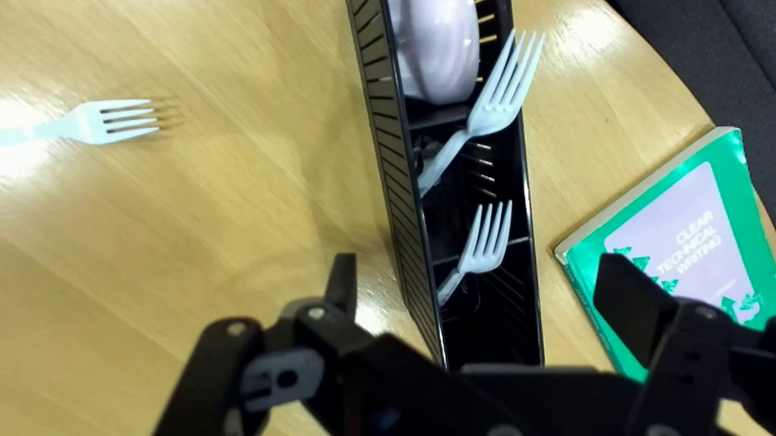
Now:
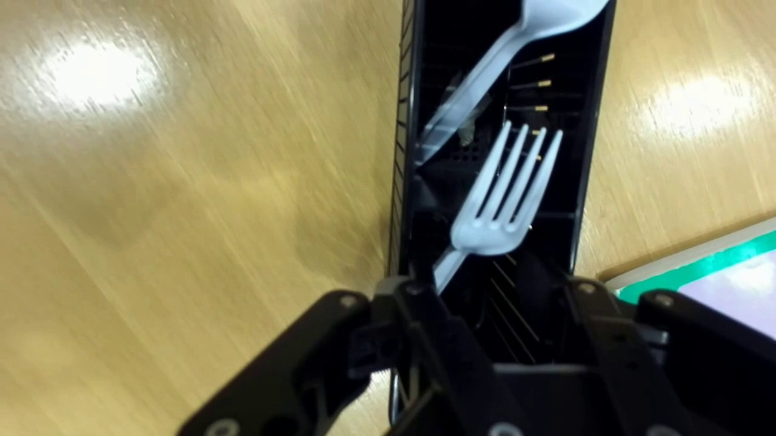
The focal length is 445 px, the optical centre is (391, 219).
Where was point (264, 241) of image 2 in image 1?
[306, 292]
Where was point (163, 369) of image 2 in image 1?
hidden
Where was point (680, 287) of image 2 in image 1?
[605, 238]
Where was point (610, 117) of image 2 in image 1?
[530, 134]
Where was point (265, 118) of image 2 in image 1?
[287, 205]
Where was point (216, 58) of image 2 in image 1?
[240, 173]
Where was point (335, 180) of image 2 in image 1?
[348, 234]
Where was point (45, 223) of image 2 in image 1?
[139, 328]
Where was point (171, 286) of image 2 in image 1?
hidden
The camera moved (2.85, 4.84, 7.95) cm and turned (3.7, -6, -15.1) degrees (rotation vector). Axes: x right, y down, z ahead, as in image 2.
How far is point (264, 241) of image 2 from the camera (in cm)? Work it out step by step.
Same point in image 1: (306, 292)
Lens distortion: small
With the camera's turn undone = (306, 292) rotated by (-3.7, 6, 15.1) degrees = (333, 301)
Parallax in x = 333 - 264 = 69 px
Pixels from centre = 333 - 391 = -58 px
Depth = (focal length × move right - pixels from centre × move ahead) / parallax = (445 × 2.85 - (-58) × 7.95) / 69 = (1268.25 - (-461.1)) / 69 = 1729.35 / 69 = 25.1 cm
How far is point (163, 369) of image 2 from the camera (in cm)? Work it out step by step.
Same point in image 1: hidden, so can't triangulate
Depth ≈ 26.3 cm
